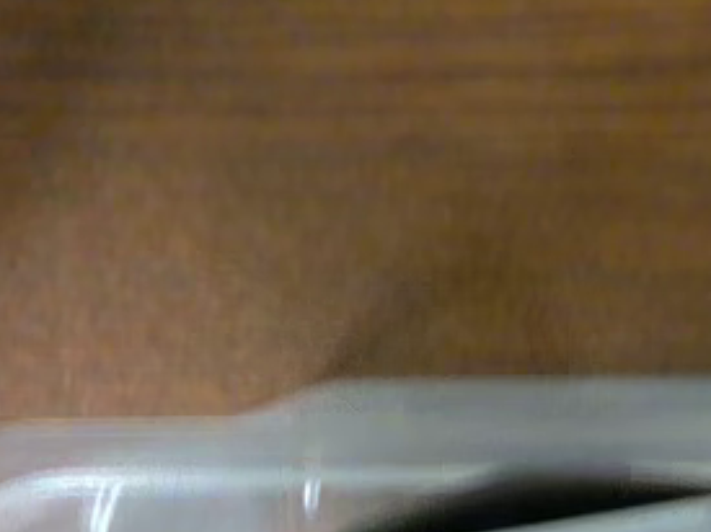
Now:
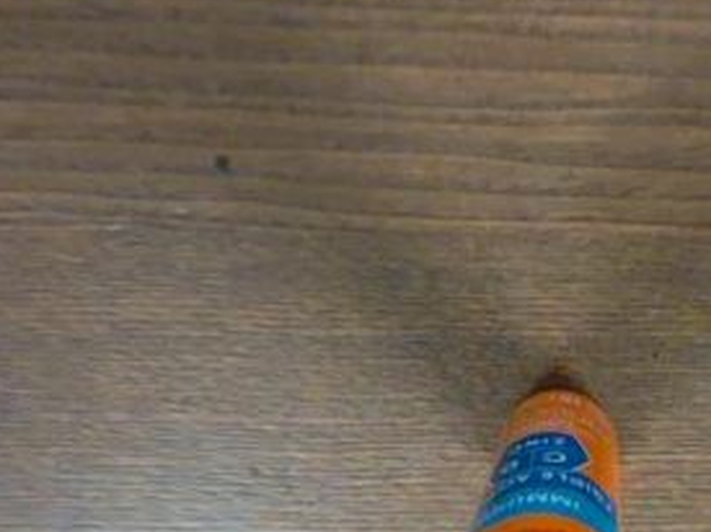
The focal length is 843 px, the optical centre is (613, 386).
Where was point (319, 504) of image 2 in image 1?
out of view
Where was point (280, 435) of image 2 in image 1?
out of view
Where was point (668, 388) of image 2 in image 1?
out of view
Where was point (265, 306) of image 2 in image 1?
out of view
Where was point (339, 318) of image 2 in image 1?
out of view
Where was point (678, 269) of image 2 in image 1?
out of view
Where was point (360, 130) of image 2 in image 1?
out of view
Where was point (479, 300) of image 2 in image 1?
out of view
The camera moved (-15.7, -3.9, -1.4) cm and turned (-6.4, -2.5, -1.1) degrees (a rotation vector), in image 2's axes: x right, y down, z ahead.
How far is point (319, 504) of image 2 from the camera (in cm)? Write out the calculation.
In image 1: out of view, so can't triangulate
Depth ≈ 20.7 cm
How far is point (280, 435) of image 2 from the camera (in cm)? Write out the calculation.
In image 1: out of view, so can't triangulate
Depth ≈ 20.3 cm
